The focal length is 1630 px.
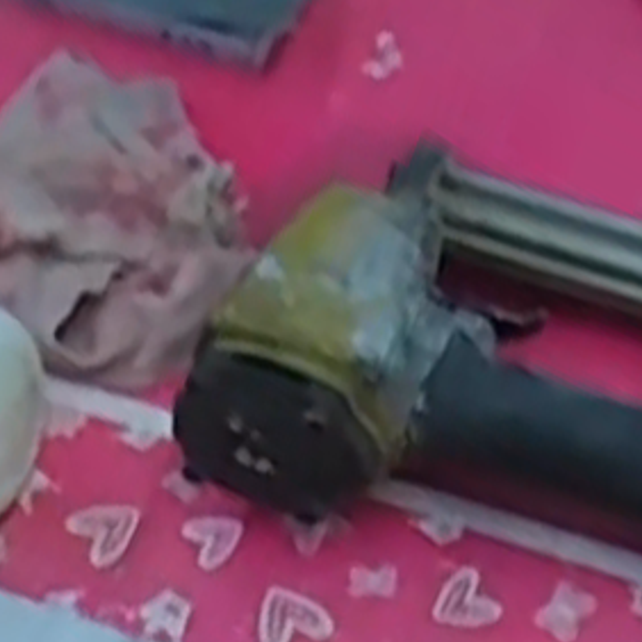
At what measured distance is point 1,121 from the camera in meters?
0.627

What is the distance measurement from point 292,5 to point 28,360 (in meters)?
0.233

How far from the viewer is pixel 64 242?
562 millimetres

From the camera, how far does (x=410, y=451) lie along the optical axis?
484 millimetres

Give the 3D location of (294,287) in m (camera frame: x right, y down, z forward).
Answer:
(-0.008, -0.010, 0.484)

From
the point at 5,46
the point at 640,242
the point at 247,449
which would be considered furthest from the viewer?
the point at 5,46

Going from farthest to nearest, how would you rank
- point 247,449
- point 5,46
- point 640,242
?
point 5,46 > point 640,242 > point 247,449

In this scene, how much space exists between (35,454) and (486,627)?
0.511 feet

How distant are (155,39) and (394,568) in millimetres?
270

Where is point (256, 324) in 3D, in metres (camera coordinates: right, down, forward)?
(-0.019, 0.001, 0.471)

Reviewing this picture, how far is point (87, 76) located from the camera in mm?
625

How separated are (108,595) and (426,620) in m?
0.096

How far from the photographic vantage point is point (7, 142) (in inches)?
24.09

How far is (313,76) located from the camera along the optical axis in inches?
26.40

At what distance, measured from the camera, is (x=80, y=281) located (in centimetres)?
55.2

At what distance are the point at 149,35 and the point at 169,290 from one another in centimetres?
16.5

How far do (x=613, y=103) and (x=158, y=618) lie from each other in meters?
0.312

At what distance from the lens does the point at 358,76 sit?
2.195 feet

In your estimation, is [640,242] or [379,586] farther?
[640,242]

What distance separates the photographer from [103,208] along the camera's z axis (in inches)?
22.37

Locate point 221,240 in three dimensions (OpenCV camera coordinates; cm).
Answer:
(-3.4, -2.7, 56.1)

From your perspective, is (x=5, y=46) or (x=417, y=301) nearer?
(x=417, y=301)

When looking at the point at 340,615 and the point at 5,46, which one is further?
the point at 5,46
